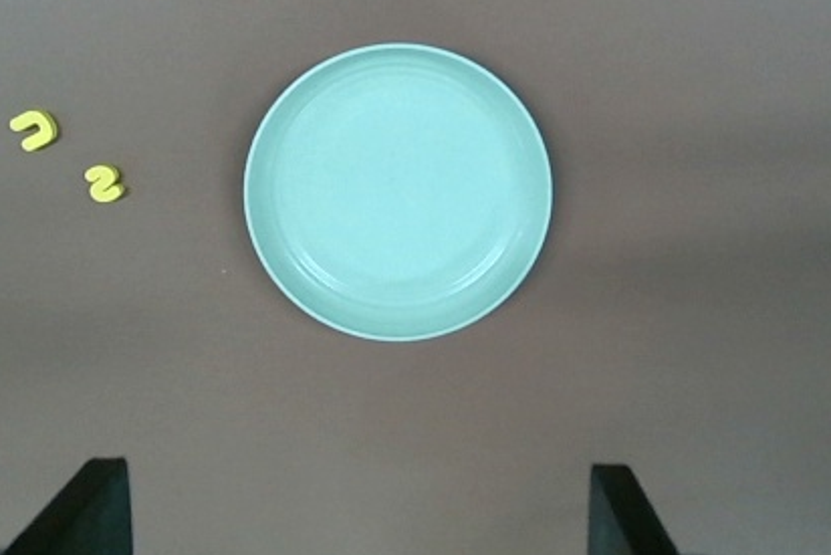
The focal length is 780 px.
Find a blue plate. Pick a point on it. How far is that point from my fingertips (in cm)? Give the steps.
Where the fingertips would meet: at (367, 481), depth ≈ 16.4 cm
Blue plate: at (398, 178), depth ≈ 52.1 cm
Forward = object depth − fingertip depth = 52.1 − 16.4 = 35.7 cm
Right of the fingertips ≈ -0.3 cm
Down from the fingertips ≈ -7.2 cm
Total distance = √(forward² + right² + down²) = √(35.7² + (-0.3)² + (-7.2)²) = 36.4 cm
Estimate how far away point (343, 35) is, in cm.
50.2
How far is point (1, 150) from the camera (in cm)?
51.5
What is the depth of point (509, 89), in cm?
48.9
